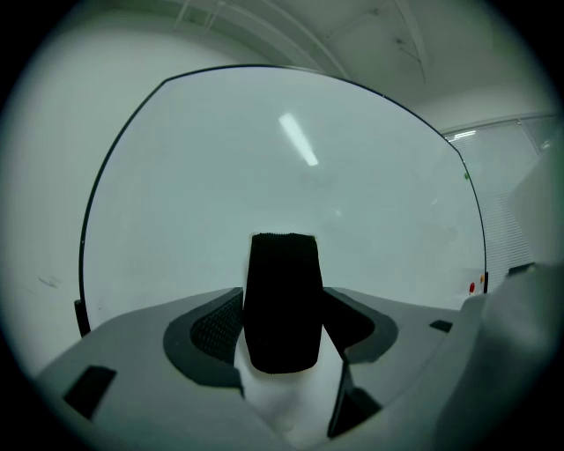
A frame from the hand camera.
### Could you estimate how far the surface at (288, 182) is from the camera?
5.6 inches.

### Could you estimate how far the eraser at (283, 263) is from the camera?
3.5 inches.

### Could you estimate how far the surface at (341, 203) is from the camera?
5.7 inches.

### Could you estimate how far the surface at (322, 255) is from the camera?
5.2 inches.

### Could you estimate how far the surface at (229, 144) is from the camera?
5.7 inches.

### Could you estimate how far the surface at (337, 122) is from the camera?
6.9 inches.

